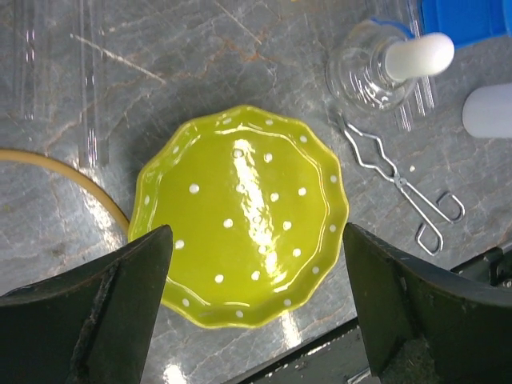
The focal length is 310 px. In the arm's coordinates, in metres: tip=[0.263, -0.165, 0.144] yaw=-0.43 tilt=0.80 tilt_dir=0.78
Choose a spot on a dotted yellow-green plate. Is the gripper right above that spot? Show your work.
Dotted yellow-green plate: at (244, 183)
Spot straight below the gripper: (208, 195)
Error right in the picture ≈ 0.032 m
Error up in the picture ≈ 0.009 m
Picture right, in the arm's axes = (cos(yaw), sin(yaw)) = (cos(-0.43), sin(-0.43)) = (0.909, -0.417)
Picture up, in the arm's axes = (-sin(yaw), cos(yaw)) = (0.417, 0.909)
Move = error right × picture right + error up × picture up = 0.032 × (0.909, -0.417) + 0.009 × (0.417, 0.909) = (0.033, -0.005) m
Goal = tip + move = (0.263, -0.165) + (0.033, -0.005) = (0.296, -0.170) m
Length of the move = √(0.033² + (-0.005)²) = 0.033 m
Lined up (within 0.02 m)? 0.033 ≥ 0.02, so no
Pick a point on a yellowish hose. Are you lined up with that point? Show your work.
Yellowish hose: at (8, 155)
Spot straight below the gripper: (208, 195)
Error right in the picture ≈ -0.140 m
Error up in the picture ≈ 0.036 m
Picture right, in the arm's axes = (cos(yaw), sin(yaw)) = (cos(-0.43), sin(-0.43)) = (0.909, -0.417)
Picture up, in the arm's axes = (-sin(yaw), cos(yaw)) = (0.417, 0.909)
Move = error right × picture right + error up × picture up = -0.140 × (0.909, -0.417) + 0.036 × (0.417, 0.909) = (-0.112, 0.091) m
Goal = tip + move = (0.263, -0.165) + (-0.112, 0.091) = (0.151, -0.074) m
Length of the move = √((-0.112)² + 0.091²) = 0.144 m
Lined up (within 0.02 m)? 0.144 ≥ 0.02, so no
